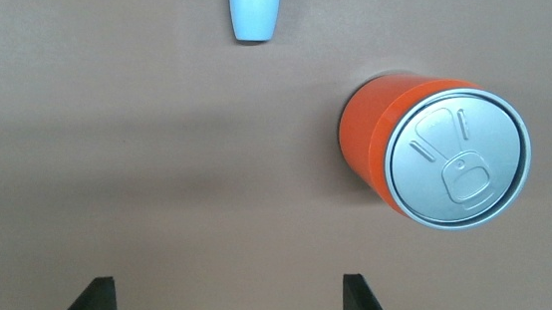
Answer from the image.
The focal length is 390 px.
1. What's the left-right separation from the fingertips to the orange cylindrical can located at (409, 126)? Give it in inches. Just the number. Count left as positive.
-7.2
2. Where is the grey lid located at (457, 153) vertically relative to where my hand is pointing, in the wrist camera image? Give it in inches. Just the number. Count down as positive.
-0.6
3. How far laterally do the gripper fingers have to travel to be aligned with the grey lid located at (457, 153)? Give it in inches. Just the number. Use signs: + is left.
-9.4
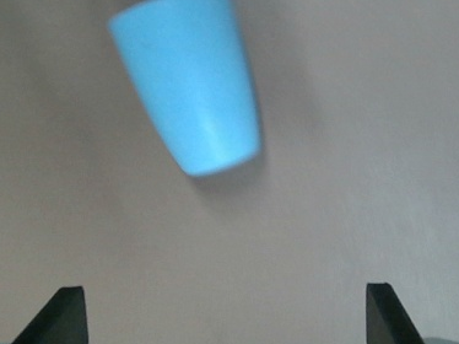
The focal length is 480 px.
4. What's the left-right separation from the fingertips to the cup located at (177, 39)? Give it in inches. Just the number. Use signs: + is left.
1.4
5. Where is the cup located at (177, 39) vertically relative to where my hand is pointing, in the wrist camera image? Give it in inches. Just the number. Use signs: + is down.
-3.6
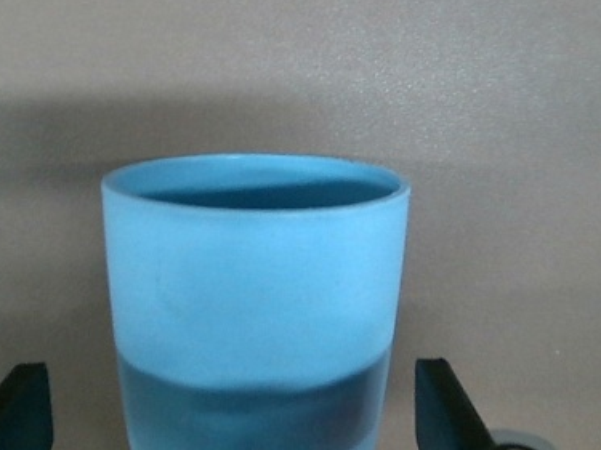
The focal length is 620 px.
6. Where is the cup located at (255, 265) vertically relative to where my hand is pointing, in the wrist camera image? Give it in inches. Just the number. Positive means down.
-1.6
